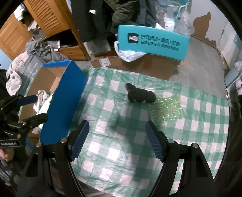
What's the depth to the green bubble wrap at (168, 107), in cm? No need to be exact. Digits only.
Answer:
24
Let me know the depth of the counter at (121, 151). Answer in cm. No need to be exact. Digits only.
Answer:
23
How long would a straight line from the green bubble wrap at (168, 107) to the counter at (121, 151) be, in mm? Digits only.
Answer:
181
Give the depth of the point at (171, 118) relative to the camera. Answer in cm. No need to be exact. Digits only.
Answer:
24
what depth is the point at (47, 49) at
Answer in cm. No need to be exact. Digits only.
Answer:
70
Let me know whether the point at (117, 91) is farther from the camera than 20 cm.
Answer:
yes
